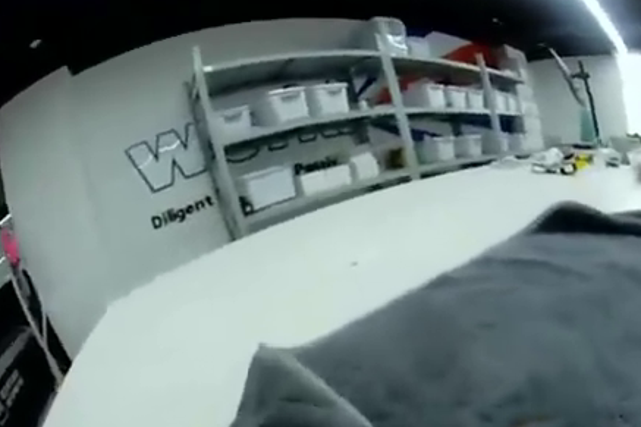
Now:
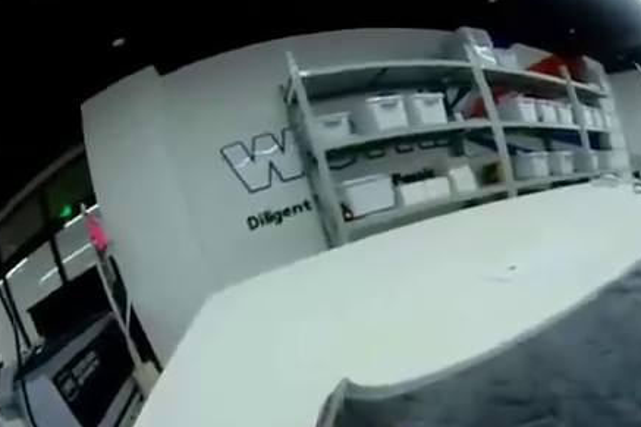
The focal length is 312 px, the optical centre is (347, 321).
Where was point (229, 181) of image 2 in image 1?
[133, 181]
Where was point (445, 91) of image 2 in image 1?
[351, 80]
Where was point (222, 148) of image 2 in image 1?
[127, 149]
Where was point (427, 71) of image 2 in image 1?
[334, 61]
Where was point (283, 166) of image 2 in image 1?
[186, 163]
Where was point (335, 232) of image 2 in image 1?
[235, 226]
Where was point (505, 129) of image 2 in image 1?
[410, 116]
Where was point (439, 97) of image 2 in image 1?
[342, 87]
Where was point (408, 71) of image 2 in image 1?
[314, 61]
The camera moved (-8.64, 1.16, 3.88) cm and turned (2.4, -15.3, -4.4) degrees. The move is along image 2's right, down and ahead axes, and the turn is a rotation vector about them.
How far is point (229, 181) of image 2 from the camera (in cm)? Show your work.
Match in image 1: (133, 181)
Lens distortion: too large to triangulate
Estimated depth ~ 214.0 cm
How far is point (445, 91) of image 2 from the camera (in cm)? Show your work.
Match in image 1: (351, 80)
Lens distortion: too large to triangulate
Estimated depth ~ 233.0 cm
